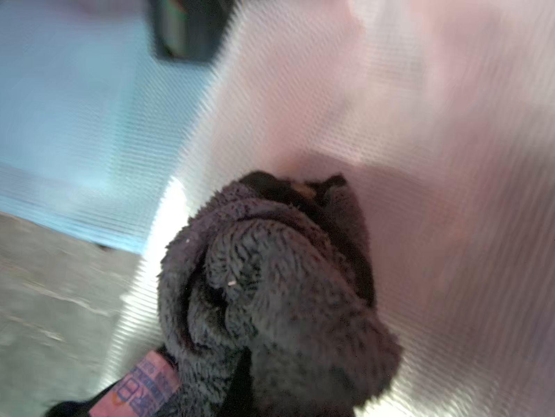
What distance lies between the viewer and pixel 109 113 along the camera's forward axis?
5.60 inches

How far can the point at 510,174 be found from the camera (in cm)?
9.4

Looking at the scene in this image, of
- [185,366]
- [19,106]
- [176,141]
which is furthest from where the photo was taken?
[19,106]

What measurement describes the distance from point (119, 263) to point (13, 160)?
0.095 metres

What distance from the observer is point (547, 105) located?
9.2 centimetres

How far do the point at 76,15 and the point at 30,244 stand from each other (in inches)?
5.65

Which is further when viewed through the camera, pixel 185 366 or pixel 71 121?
pixel 71 121

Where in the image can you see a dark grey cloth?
[272, 296]

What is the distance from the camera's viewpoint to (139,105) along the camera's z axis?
0.139 meters

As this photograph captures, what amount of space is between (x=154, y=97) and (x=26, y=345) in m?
0.182

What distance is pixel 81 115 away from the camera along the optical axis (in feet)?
0.478

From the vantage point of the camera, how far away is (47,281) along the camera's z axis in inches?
6.50

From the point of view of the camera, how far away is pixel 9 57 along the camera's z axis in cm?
15.3

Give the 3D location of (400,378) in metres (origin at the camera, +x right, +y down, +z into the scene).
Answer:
(0.062, 0.079, 0.115)

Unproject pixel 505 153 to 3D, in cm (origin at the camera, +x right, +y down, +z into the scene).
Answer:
(9.6, -2.2, 9.4)

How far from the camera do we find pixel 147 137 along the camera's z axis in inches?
5.47

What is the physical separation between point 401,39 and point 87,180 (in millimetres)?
187

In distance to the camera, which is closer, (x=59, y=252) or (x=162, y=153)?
(x=162, y=153)
